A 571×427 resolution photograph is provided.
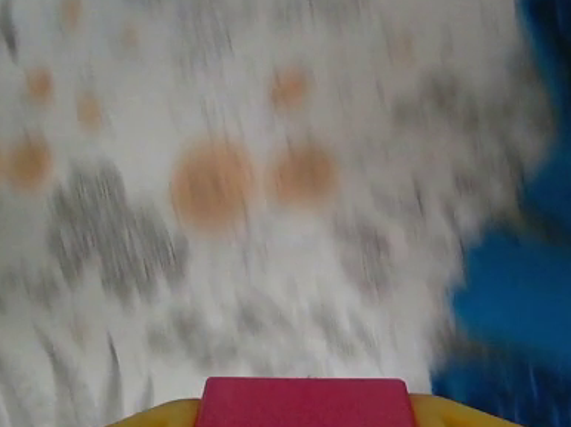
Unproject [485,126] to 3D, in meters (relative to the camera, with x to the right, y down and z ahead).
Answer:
(0.074, -0.032, 0.213)

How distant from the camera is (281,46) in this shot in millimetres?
248

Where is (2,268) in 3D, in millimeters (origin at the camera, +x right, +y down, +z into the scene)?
(-143, 27, 291)

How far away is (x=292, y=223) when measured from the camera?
237mm

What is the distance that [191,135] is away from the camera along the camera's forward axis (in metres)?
0.259

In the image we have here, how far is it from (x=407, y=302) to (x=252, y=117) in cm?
10.1

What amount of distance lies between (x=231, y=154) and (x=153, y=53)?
2.64 inches

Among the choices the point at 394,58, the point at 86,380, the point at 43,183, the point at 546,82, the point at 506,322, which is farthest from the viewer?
the point at 43,183

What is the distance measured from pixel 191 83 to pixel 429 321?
0.481 feet

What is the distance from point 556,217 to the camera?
0.565ft

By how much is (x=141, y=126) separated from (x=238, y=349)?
0.112 metres

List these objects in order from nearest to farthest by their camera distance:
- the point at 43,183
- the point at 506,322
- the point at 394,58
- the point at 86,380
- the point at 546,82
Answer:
the point at 506,322, the point at 546,82, the point at 394,58, the point at 86,380, the point at 43,183

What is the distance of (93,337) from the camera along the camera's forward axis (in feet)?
0.873

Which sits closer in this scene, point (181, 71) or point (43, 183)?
point (181, 71)

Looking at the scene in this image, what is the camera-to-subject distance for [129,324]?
26.0cm

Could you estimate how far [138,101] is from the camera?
27.2cm

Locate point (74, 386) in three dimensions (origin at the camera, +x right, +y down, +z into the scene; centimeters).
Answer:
(-9.7, 8.0, 26.6)

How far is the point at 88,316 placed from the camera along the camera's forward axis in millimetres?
268

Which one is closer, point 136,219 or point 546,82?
point 546,82

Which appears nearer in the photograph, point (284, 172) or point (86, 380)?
point (284, 172)

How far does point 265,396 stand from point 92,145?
0.223 m

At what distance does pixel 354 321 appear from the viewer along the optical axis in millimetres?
223
